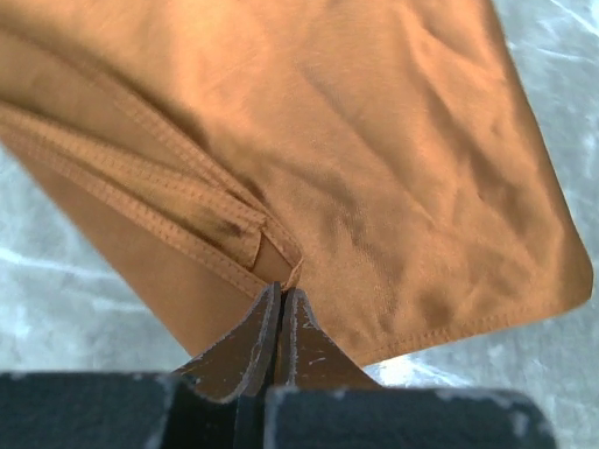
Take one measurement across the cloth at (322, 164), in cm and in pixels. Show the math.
Physical size: about 23.7 cm
Opposite edges: (23, 164), (551, 164)
Size in the image = 551 - 23 = 528 px
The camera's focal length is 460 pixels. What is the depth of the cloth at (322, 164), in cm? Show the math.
Depth = focal length * physical size / size in the image = 460 * 23.7 / 528 = 20.6 cm
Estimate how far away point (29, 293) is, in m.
0.203
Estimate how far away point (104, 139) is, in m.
0.197
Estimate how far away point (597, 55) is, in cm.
22.0
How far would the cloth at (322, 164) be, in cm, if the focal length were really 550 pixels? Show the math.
Depth = focal length * physical size / size in the image = 550 * 23.7 / 528 = 24.7 cm
